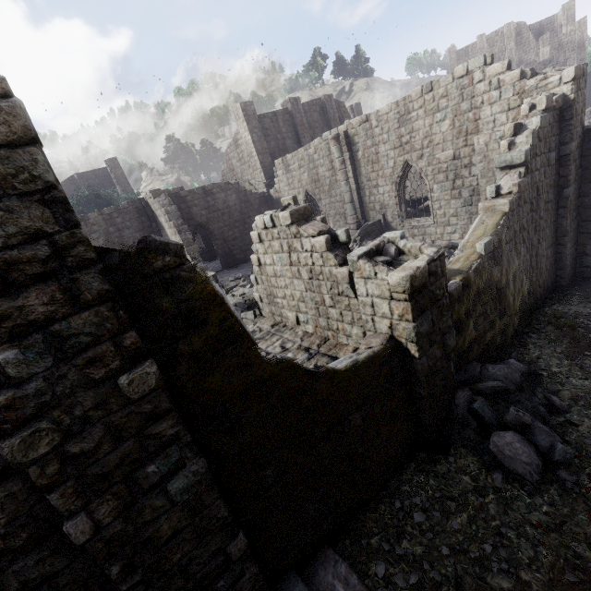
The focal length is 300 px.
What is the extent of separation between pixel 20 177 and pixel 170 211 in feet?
53.7

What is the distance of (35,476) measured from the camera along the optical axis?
2.72 meters

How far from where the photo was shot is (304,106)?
27.2 meters

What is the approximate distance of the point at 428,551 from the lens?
16.7 feet

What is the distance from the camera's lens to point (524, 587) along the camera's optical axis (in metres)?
4.41

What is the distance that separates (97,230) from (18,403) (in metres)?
20.3

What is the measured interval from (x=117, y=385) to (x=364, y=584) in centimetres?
516

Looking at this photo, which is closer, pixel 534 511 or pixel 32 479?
pixel 32 479

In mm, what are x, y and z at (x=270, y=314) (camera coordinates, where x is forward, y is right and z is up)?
(11750, -1010, -753)

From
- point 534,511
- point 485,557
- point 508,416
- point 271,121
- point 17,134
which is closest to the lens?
point 17,134

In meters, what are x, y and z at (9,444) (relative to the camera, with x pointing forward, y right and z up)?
(2.57, -2.49, -1.30)

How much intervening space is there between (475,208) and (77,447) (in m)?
15.5

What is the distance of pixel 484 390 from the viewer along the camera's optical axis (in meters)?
7.31

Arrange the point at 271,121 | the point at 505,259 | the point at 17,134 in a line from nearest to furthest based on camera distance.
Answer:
the point at 17,134 < the point at 505,259 < the point at 271,121

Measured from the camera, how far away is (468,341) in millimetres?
8039

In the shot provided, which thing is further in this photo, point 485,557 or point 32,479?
point 485,557

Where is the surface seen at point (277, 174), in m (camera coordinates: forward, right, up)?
(23.42, -1.43, 9.62)

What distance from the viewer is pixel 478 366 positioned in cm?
784

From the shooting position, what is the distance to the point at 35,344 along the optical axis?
2627 millimetres

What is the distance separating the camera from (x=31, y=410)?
2656 mm

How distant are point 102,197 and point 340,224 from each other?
2519cm

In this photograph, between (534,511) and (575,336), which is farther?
(575,336)

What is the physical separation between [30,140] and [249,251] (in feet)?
76.2
